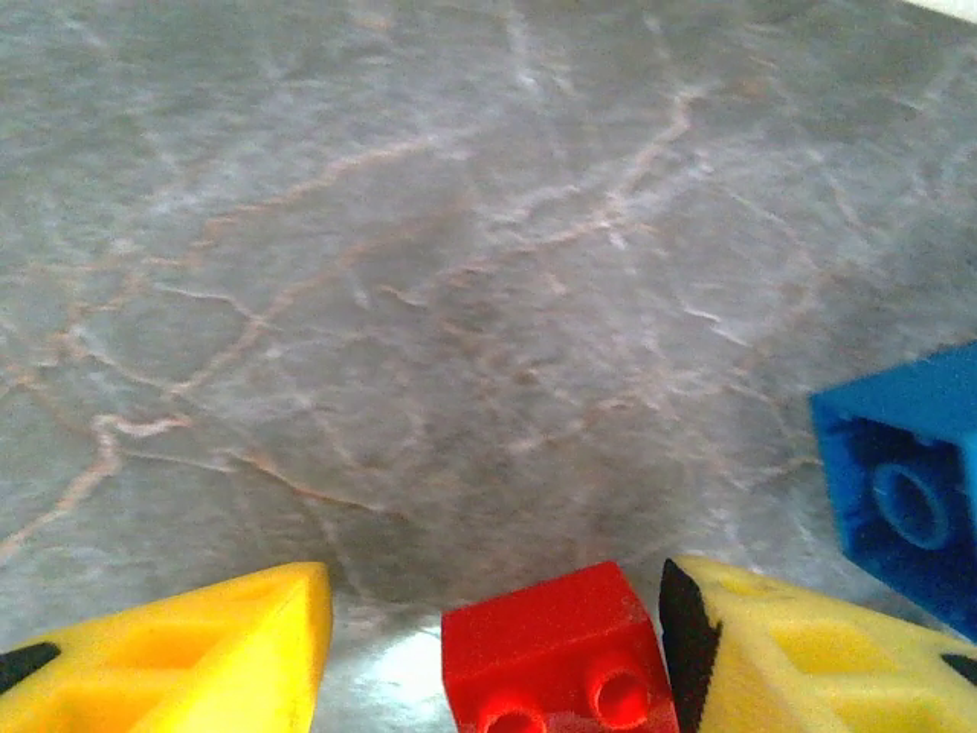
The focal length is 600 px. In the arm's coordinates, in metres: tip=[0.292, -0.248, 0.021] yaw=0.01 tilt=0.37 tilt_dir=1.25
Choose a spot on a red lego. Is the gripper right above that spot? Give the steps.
Red lego: pixel (557, 655)
Going straight down, the gripper lands at: (482, 565)
Error right in the picture ≈ 0.008 m
Error up in the picture ≈ -0.004 m
Picture right, in the arm's axes = (cos(yaw), sin(yaw)) = (cos(0.01), sin(0.01)) = (1.000, 0.010)
Picture up, in the arm's axes = (-sin(yaw), cos(yaw)) = (-0.010, 1.000)
Move = error right × picture right + error up × picture up = 0.008 × (1.000, 0.010) + (-0.004) × (-0.010, 1.000) = (0.008, -0.004) m
Goal = tip + move = (0.292, -0.248) + (0.008, -0.004) = (0.300, -0.252) m
Distance to move = √(0.008² + (-0.004)²) = 0.009 m
Lined up (within 0.02 m)? 0.009 < 0.02, so yes
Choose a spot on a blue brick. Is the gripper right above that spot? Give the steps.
Blue brick: pixel (924, 542)
Going straight down, the gripper lands at: (482, 565)
Error right in the picture ≈ 0.064 m
Error up in the picture ≈ 0.008 m
Picture right, in the arm's axes = (cos(yaw), sin(yaw)) = (cos(0.01), sin(0.01)) = (1.000, 0.010)
Picture up, in the arm's axes = (-sin(yaw), cos(yaw)) = (-0.010, 1.000)
Move = error right × picture right + error up × picture up = 0.064 × (1.000, 0.010) + 0.008 × (-0.010, 1.000) = (0.064, 0.009) m
Goal = tip + move = (0.292, -0.248) + (0.064, 0.009) = (0.356, -0.239) m
Distance to move = √(0.064² + 0.009²) = 0.065 m
Lined up (within 0.02 m)? 0.065 ≥ 0.02, so no
